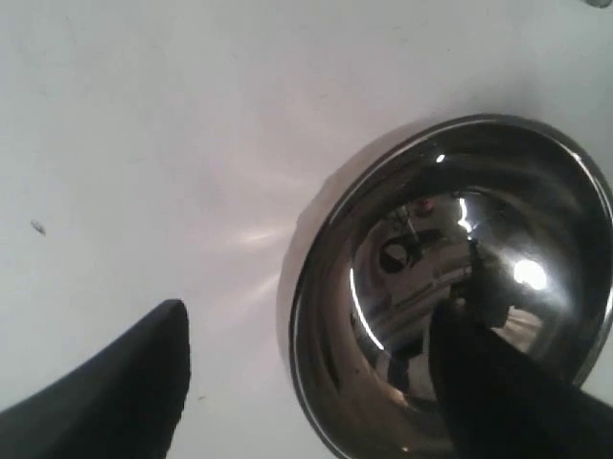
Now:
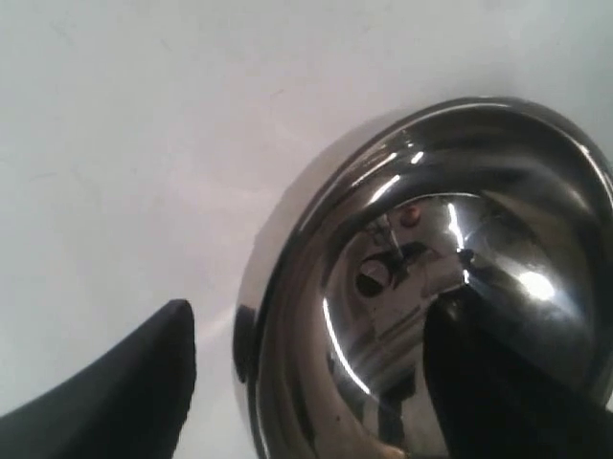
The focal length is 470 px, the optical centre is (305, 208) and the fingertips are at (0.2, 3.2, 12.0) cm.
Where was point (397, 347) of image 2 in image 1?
[409, 315]
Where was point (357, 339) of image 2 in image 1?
[376, 306]
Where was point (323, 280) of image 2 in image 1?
[349, 258]
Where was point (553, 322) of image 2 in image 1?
[545, 304]
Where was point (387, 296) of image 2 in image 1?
[404, 273]
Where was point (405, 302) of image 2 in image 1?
[419, 279]
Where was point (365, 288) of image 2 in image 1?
[385, 265]
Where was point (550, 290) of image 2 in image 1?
[543, 276]
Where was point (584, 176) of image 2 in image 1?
[578, 181]
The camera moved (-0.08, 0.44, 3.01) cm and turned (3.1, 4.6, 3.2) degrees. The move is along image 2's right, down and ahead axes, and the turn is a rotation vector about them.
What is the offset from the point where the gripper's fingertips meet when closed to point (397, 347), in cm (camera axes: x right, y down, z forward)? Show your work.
In image 1: (409, 315)
Lens distortion: small
With the camera's turn undone = (409, 315) rotated by (-3.1, -4.6, -3.2) degrees = (378, 335)
Disparity in x = 378 - 397 = -19 px
Pixels from centre = 378 - 305 = 73 px
Depth = (focal length * move right - pixels from centre * move ahead) / disparity = (470 * (-0.08) - 73 * 3.01) / (-19) = (-37.6 - 219.73) / (-19) = -257.33 / (-19) = 13.5 cm
Right of the camera = (x - centre x) * depth / focal length = (397 - 305) * 13.5 / 470 = 2.6 cm
Down from the camera = (y - centre y) * depth / focal length = (347 - 208) * 13.5 / 470 = 4.0 cm
From the fingertips = (right, down, depth) - fingertips = (2.6, 4.0, 13.5) - (0.2, 3.2, 12.0) = (2.4, 0.8, 1.5) cm
If I closed now, would that point be between the fingertips? maybe
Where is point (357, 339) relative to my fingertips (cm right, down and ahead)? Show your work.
In image 1: (376, 306)
Lens distortion: small
With the camera's turn undone = (376, 306) rotated by (-3.1, -4.6, -3.2) degrees = (345, 329)
Disparity in x = 345 - 357 = -12 px
Pixels from centre = 345 - 305 = 40 px
Depth = (focal length * move right - pixels from centre * move ahead) / disparity = (470 * (-0.08) - 40 * 3.01) / (-12) = (-37.6 - 120.4) / (-12) = -158 / (-12) = 13.2 cm
Right of the camera = (x - centre x) * depth / focal length = (357 - 305) * 13.2 / 470 = 1.5 cm
Down from the camera = (y - centre y) * depth / focal length = (339 - 208) * 13.2 / 470 = 3.7 cm
From the fingertips = (right, down, depth) - fingertips = (1.5, 3.7, 13.2) - (0.2, 3.2, 12.0) = (1.3, 0.5, 1.2) cm
If I closed now, would that point be between the fingertips? maybe
